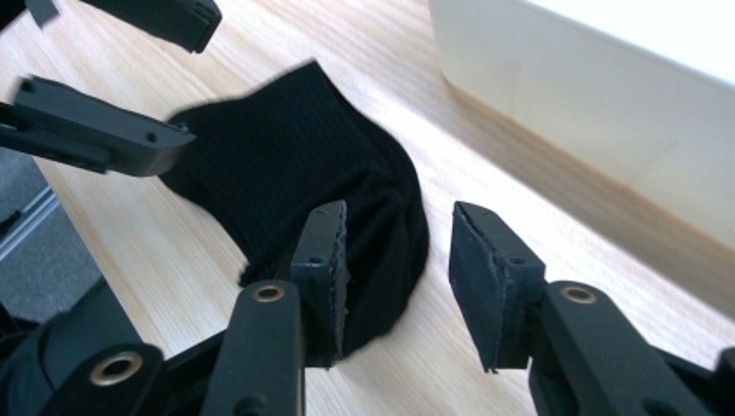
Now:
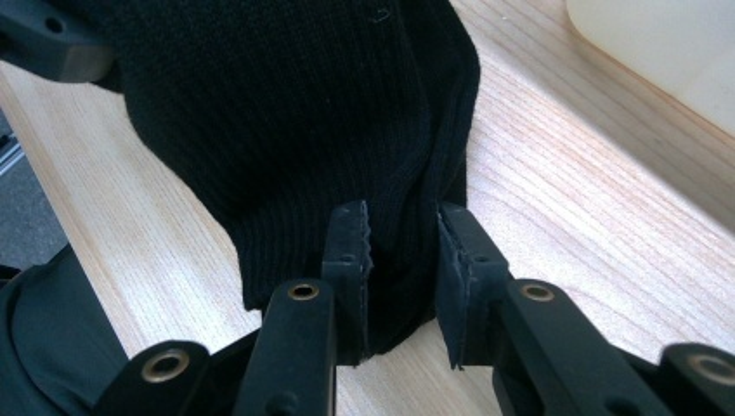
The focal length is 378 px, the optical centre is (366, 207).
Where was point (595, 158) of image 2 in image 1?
[468, 165]
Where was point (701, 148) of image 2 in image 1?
[535, 150]
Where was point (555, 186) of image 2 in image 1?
[442, 187]
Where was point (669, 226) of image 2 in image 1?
[519, 205]
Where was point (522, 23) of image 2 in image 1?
[414, 79]
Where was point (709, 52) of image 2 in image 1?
[510, 90]
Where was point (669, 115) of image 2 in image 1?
[514, 130]
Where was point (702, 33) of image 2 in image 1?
[501, 79]
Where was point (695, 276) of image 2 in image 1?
[537, 236]
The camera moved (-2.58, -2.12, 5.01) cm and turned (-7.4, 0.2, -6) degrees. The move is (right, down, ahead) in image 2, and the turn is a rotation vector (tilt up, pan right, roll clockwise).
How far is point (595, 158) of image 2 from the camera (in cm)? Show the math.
In image 1: (468, 165)
Lens distortion: small
With the camera's turn undone = (468, 165) rotated by (7.4, -0.2, 6) degrees = (475, 126)
Parallax in x = 475 - 595 = -120 px
Pixels from centre = 475 - 366 = 109 px
Depth = (focal length * move right - pixels from centre * move ahead) / parallax = (378 * (-2.58) - 109 * 5.01) / (-120) = (-975.24 - 546.09) / (-120) = -1521.33 / (-120) = 12.7 cm
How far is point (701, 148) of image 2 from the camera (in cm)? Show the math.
In image 1: (535, 150)
Lens distortion: small
With the camera's turn undone = (535, 150) rotated by (7.4, -0.2, 6) degrees = (545, 118)
Parallax in x = 545 - 701 = -156 px
Pixels from centre = 545 - 366 = 179 px
Depth = (focal length * move right - pixels from centre * move ahead) / parallax = (378 * (-2.58) - 179 * 5.01) / (-156) = (-975.24 - 896.79) / (-156) = -1872.03 / (-156) = 12.0 cm
